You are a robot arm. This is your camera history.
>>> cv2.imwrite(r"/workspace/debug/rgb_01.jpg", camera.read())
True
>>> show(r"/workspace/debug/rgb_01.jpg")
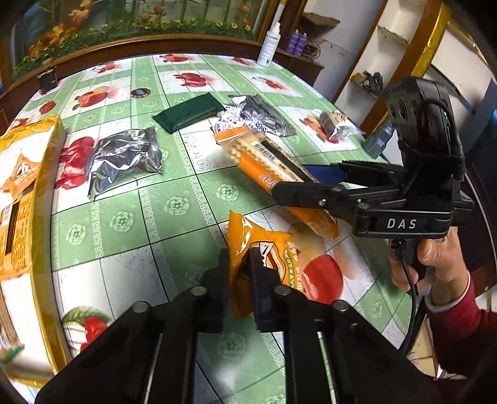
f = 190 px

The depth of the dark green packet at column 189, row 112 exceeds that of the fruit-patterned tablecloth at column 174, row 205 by 0.060 meters.
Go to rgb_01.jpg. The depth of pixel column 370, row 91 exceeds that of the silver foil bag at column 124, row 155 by 0.705 meters.
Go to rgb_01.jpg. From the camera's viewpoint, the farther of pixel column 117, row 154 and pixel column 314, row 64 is pixel column 314, row 64.
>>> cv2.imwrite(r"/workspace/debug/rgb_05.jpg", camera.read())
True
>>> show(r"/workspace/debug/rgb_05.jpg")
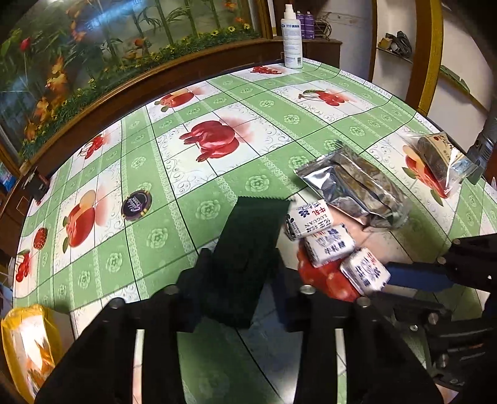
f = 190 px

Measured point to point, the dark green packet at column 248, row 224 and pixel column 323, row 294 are 0.066 meters apart.
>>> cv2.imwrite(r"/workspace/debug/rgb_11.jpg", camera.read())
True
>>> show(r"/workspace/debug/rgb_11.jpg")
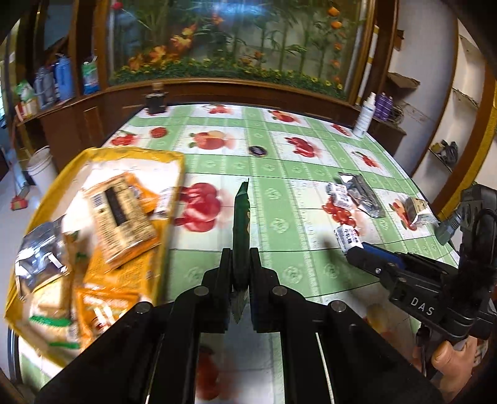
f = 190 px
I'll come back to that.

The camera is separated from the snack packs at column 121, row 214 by 0.164 meters.
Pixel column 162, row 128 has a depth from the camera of 0.385 meters.
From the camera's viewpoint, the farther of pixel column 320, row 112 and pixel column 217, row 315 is pixel column 320, row 112.
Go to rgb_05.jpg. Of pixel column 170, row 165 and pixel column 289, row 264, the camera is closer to pixel column 289, row 264.
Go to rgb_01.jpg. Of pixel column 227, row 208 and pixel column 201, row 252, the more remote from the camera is pixel column 227, row 208.
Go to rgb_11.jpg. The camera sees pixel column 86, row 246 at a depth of 0.168 meters.
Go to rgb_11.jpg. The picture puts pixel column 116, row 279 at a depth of 0.137 meters.
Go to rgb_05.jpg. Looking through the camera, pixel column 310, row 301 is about 0.070 meters away.
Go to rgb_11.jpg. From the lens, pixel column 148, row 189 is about 0.249 meters away.
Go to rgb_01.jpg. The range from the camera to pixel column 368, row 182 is 0.154 meters.
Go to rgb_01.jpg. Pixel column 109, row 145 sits 0.149 meters from the camera.
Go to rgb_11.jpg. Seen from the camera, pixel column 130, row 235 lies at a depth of 0.151 meters.
